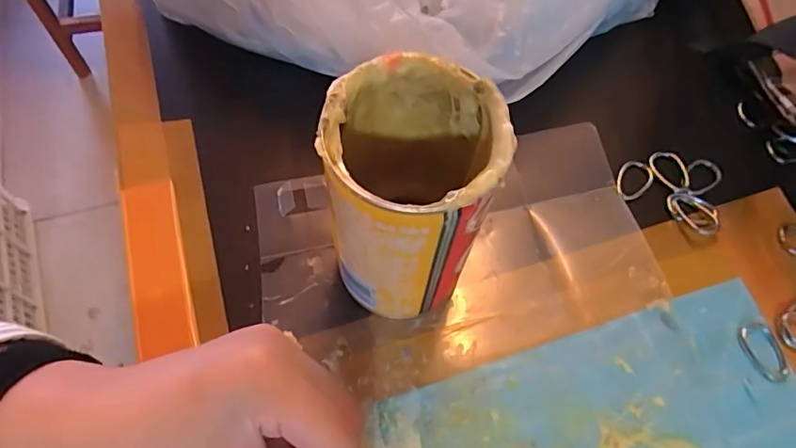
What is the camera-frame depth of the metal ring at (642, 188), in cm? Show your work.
Opposite edges: (632, 160), (632, 200)
True size across the line of sight ≈ 2.3 cm
Size in the image = 200 - 160 = 40 px
Focal length ≈ 520 px
Distance = focal length * true size / size in the image = 520 * 2.3 / 40 = 29.9 cm
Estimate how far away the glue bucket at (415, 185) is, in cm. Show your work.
Opposite edges: (415, 53), (415, 316)
True size across the line of sight ≈ 11.2 cm
Size in the image = 316 - 53 = 263 px
Distance = focal length * true size / size in the image = 520 * 11.2 / 263 = 22.1 cm
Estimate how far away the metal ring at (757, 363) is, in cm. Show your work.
Opposite edges: (745, 323), (782, 382)
True size across the line of sight ≈ 3.5 cm
Size in the image = sqrt((782 - 745)^2 + (382 - 323)^2) = 70 px
Distance = focal length * true size / size in the image = 520 * 3.5 / 70 = 26.0 cm
